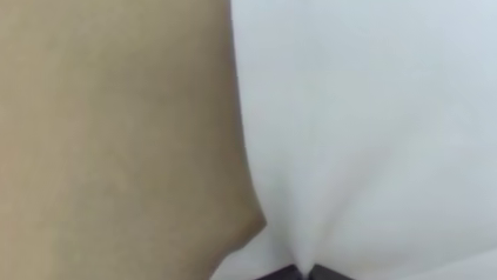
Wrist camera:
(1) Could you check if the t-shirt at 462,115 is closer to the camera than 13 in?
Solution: Yes
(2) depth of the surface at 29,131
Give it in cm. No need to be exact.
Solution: Roughly 17 cm
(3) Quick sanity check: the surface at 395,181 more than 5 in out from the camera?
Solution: Yes
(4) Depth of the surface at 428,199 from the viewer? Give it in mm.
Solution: Roughly 177 mm
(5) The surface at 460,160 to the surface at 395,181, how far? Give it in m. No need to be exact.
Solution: Roughly 0.04 m
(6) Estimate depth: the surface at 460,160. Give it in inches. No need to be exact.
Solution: Roughly 7 in
